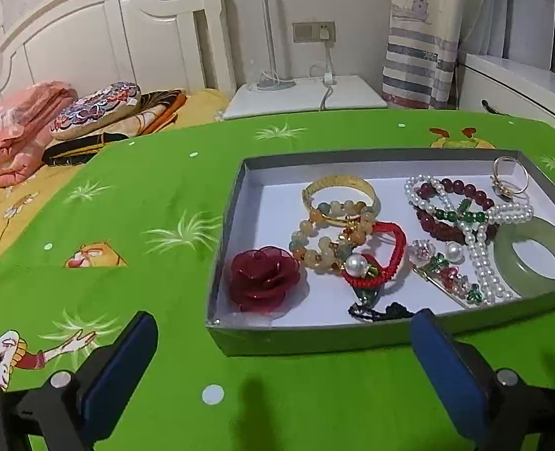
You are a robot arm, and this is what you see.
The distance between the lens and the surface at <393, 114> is 16.1 inches.
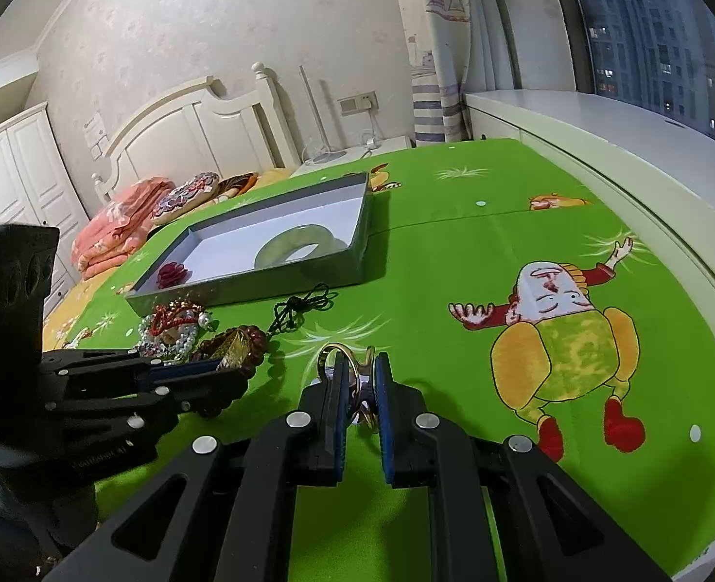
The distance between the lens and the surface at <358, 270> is 8.8 inches.
